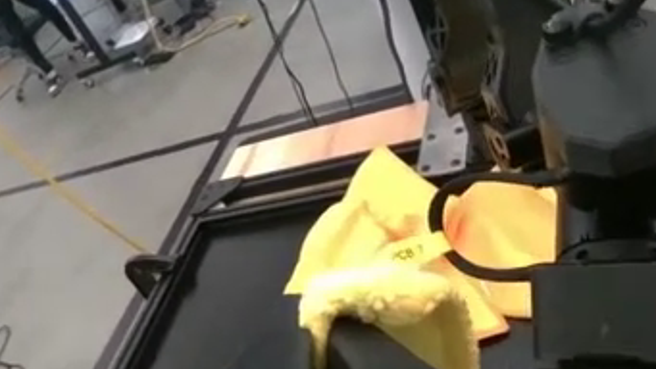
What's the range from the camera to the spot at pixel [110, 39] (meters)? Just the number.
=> 5.07
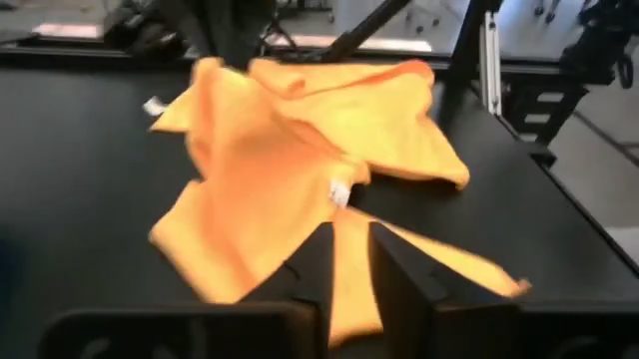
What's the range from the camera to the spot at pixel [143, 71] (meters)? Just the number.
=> 0.49
